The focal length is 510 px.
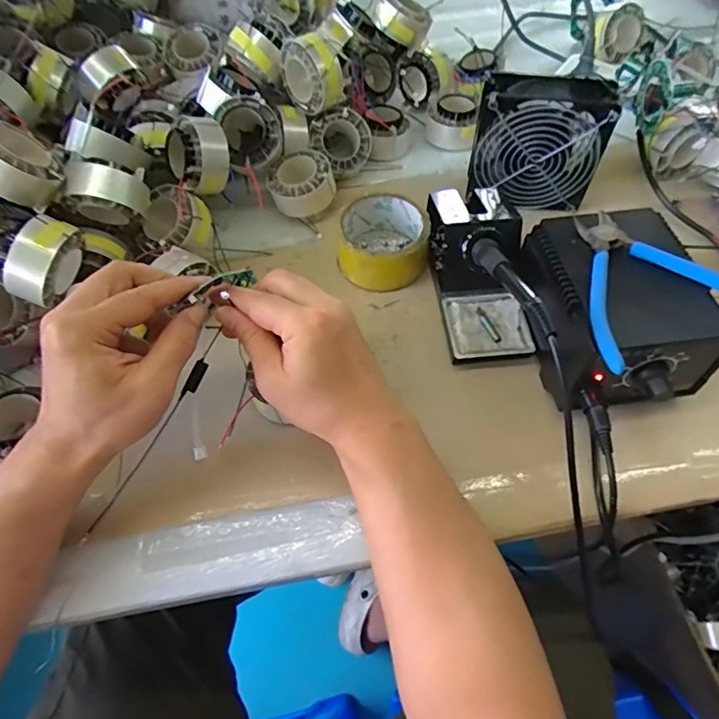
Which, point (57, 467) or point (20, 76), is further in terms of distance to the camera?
point (20, 76)

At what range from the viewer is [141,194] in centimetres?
44.1

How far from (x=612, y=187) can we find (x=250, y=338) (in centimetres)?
43.8

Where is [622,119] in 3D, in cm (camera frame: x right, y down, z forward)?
(28.7, -26.1, 55.7)

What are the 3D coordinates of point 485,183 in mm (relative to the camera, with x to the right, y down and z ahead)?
(129, -178, 519)

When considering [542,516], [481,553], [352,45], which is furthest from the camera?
[352,45]

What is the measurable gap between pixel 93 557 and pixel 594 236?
44.2 cm

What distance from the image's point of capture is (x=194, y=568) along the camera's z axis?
1.169ft

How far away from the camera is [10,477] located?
0.982ft

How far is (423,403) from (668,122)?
39.6 centimetres

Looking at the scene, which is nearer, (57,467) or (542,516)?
(57,467)

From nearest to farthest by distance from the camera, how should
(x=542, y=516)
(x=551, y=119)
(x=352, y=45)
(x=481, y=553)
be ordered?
(x=481, y=553) < (x=542, y=516) < (x=551, y=119) < (x=352, y=45)

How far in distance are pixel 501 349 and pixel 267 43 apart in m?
0.375

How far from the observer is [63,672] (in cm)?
49.0

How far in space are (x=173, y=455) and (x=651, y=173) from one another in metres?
0.545

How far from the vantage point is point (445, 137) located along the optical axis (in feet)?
1.993

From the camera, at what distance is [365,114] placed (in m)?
0.581

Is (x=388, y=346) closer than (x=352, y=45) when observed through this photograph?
Yes

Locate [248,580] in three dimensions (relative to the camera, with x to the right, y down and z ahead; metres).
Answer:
(-0.078, 0.157, 0.354)

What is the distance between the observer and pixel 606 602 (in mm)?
669

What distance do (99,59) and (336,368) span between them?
0.438 m

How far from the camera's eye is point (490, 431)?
1.335ft

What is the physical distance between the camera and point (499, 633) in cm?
29.0
